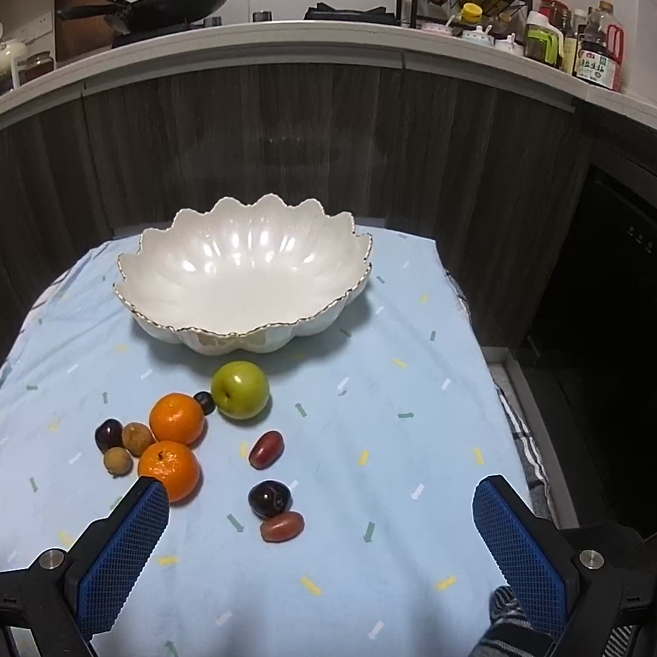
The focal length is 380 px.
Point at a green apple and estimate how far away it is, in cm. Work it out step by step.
Position in the image: (241, 391)
Opposite edges: (210, 390), (269, 390)
Apparent size = 269 - 210 = 59 px
Physical size ≈ 4.9 cm
Distance from the camera = focal length × physical size / apparent size = 380 × 4.9 / 59 = 31.6 cm
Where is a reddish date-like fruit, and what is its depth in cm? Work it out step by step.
Position in the image: (269, 446)
Opposite edges: (251, 465), (281, 435)
Apparent size = √((281 - 251)² + (465 - 435)²) = 42 px
Physical size ≈ 3.3 cm
Distance from the camera = focal length × physical size / apparent size = 380 × 3.3 / 42 = 29.9 cm
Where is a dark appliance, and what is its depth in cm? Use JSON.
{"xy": [631, 408], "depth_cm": 50.3}
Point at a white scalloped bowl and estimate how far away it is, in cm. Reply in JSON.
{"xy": [265, 273], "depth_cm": 46.3}
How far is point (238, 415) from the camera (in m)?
0.299
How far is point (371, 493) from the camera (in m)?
0.267
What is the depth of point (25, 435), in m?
0.281
